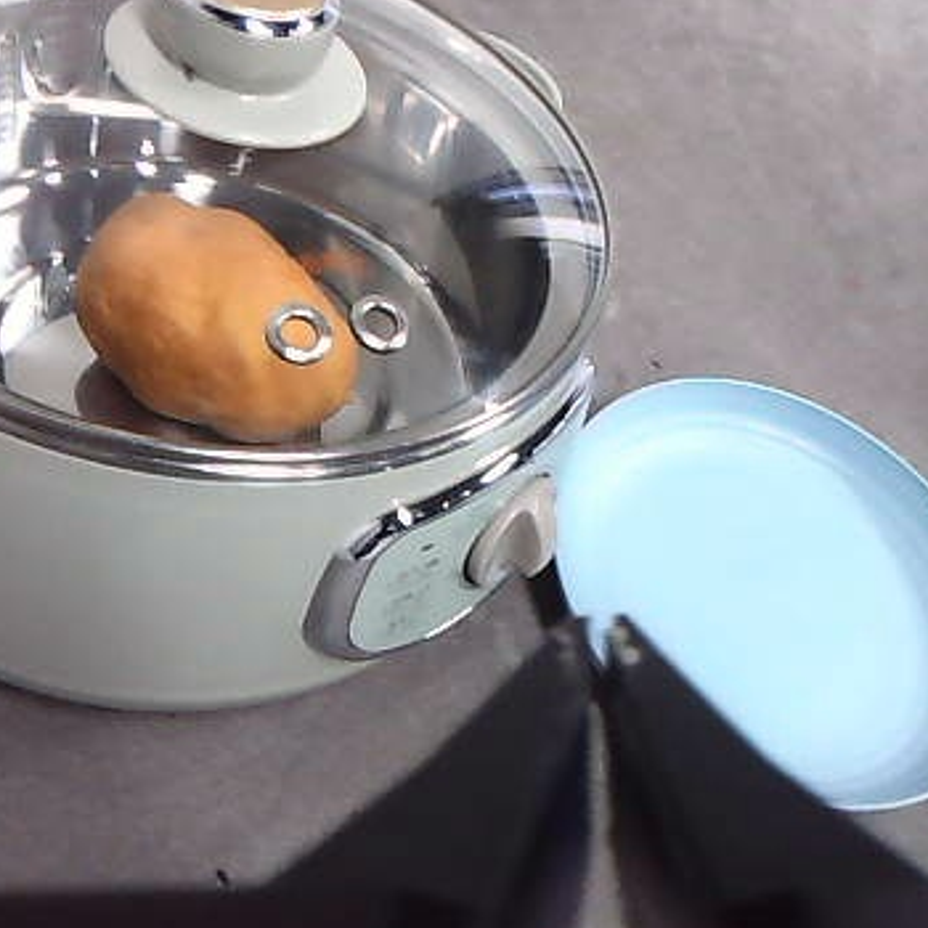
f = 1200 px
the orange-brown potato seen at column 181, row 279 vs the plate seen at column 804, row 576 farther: plate
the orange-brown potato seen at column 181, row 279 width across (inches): 3.5
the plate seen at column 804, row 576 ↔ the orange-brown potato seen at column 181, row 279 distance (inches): 10.9
